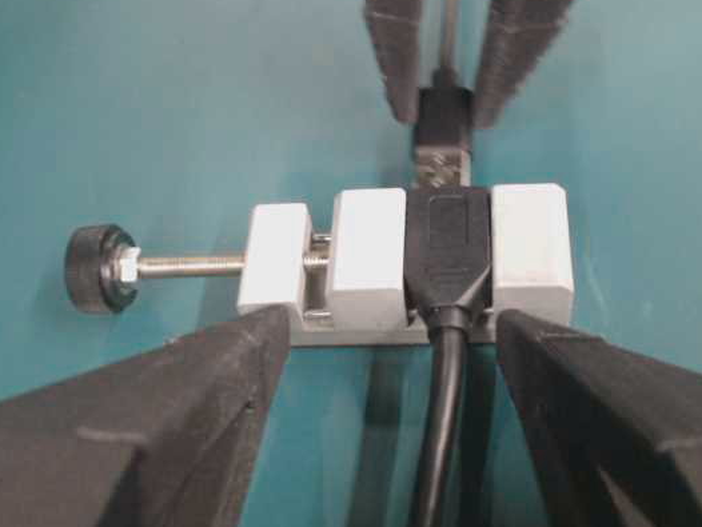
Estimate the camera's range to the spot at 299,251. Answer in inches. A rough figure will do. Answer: About 6 in
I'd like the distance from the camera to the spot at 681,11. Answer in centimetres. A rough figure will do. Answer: About 21 cm
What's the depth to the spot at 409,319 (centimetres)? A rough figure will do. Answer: About 16 cm
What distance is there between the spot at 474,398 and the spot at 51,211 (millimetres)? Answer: About 110 mm
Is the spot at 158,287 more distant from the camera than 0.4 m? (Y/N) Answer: N
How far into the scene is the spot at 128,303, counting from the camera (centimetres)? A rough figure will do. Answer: About 17 cm
